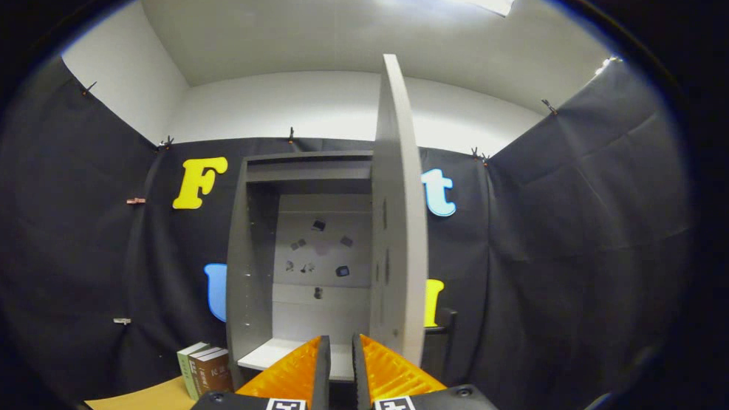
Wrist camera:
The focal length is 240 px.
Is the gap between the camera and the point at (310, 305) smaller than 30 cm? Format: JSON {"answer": false}
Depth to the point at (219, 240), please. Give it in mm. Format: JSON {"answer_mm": 719}
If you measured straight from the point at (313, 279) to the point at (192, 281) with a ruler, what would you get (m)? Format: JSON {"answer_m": 0.494}
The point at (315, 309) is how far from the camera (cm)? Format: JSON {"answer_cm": 54.5}
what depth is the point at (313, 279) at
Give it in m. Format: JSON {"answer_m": 0.572}
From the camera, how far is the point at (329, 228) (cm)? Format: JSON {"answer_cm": 61.8}
